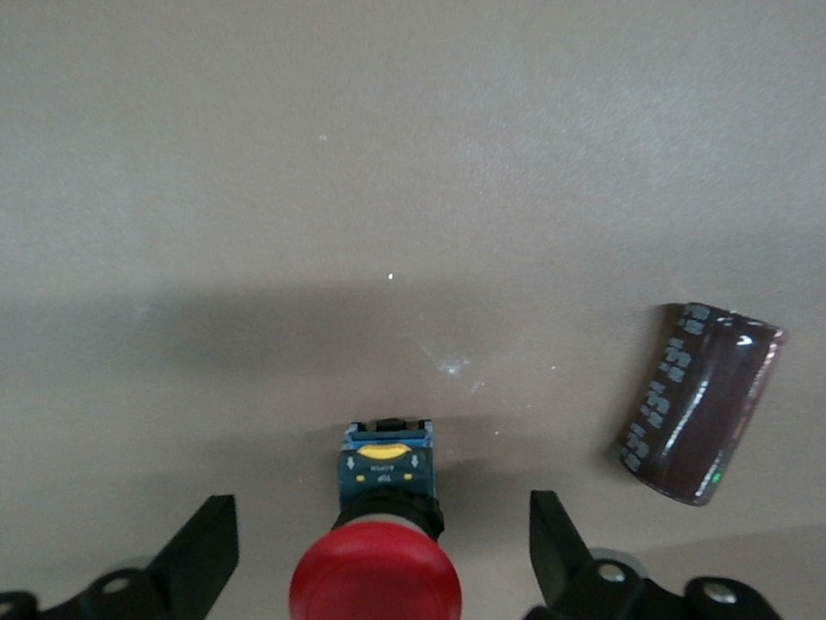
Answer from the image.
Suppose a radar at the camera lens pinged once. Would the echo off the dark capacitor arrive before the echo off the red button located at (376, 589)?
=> no
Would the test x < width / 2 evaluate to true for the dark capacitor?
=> no
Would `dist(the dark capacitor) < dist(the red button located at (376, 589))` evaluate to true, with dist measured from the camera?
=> no
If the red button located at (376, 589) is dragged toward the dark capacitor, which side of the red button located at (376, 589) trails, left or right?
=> left
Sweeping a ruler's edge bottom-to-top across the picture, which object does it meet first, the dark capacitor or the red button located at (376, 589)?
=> the red button
